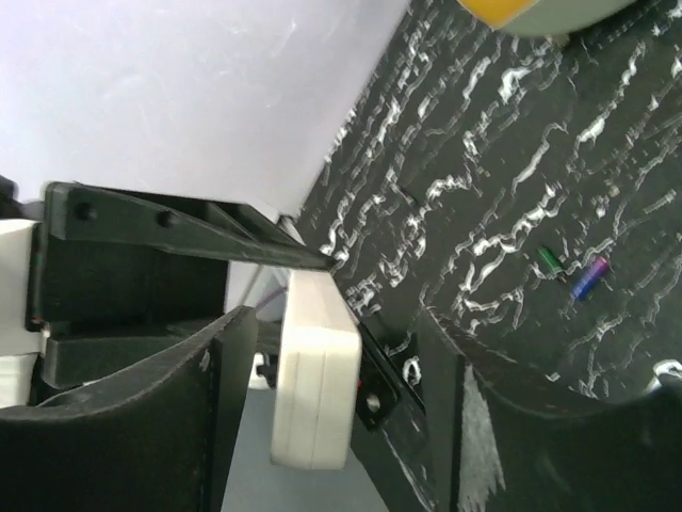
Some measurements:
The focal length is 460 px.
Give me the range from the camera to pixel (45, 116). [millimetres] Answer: About 594mm from the camera.
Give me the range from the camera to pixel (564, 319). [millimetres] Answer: About 429mm from the camera.
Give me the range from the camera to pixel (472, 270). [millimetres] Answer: About 519mm from the camera.
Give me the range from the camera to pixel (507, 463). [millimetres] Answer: About 62mm from the camera.
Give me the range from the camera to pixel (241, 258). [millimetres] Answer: About 217mm from the camera.
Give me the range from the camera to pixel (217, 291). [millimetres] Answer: About 266mm from the camera.
